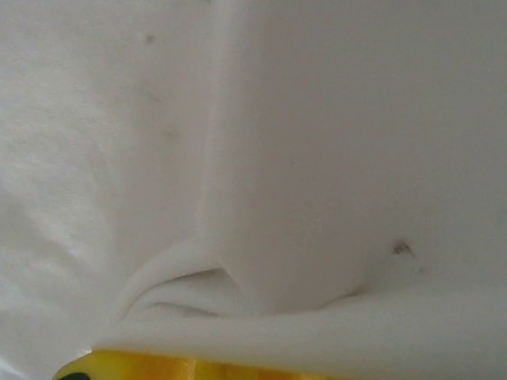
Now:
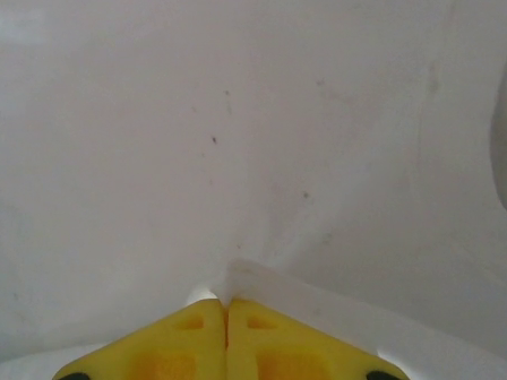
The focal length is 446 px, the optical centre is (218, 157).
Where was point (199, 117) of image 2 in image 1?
[141, 69]
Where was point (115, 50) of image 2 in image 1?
out of view
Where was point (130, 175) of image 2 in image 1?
out of view
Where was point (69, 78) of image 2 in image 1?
out of view
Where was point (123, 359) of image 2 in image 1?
on the gripper
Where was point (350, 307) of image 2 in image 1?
out of view
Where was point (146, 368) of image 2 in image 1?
on the gripper
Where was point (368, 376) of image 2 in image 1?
on the gripper
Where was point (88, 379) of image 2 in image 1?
on the gripper
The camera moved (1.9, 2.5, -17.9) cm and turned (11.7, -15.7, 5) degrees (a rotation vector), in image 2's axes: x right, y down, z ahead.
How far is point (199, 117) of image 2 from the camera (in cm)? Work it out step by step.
In image 1: (141, 69)
Lens distortion: small
Without the rotation = (141, 69) rotated by (-11.7, 15.7, -5) degrees = (261, 164)
Parallax in x = 261 - 199 = 62 px
Pixels from centre = 261 - 218 = 43 px
Depth = (focal length * move right - pixels from centre * move ahead) / parallax = (446 * 1.9 - 43 * (-17.9)) / 62 = (847.4 - (-769.7)) / 62 = 1617.1 / 62 = 26.1 cm
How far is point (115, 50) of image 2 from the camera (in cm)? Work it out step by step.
In image 1: out of view, so can't triangulate
Depth ~ 28.0 cm
